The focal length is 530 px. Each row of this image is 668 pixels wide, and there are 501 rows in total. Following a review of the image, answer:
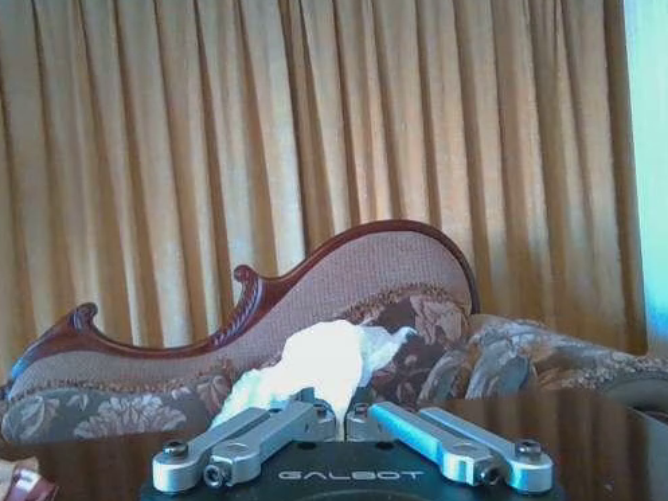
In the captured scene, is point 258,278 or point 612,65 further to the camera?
point 612,65

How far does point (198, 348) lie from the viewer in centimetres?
179.1

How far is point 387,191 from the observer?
8.027 feet

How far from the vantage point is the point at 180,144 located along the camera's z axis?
91.25 inches

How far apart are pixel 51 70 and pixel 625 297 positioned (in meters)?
2.794

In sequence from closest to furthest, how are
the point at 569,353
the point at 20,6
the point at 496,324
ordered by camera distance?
the point at 569,353, the point at 496,324, the point at 20,6

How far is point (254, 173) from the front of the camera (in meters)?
2.349

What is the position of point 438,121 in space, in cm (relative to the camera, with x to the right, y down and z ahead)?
(47.9, -59.1, 246.9)

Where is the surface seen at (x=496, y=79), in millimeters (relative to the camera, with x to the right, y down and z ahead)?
(746, -785, 2492)

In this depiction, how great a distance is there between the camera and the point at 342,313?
1.602m

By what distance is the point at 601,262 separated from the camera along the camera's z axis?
2.519m

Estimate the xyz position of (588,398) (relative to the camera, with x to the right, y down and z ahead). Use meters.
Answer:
(0.306, 0.179, 0.640)

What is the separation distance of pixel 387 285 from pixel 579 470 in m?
1.310

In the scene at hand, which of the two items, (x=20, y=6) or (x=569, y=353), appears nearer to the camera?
(x=569, y=353)

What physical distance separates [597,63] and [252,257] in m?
1.821

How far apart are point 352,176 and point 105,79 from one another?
3.856 feet

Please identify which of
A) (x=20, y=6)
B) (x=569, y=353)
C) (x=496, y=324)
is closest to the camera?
(x=569, y=353)

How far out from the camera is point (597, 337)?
2501mm

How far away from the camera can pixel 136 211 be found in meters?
2.302

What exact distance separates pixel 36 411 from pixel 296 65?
1.734m

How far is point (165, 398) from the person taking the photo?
1554mm

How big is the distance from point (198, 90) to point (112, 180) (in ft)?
1.809
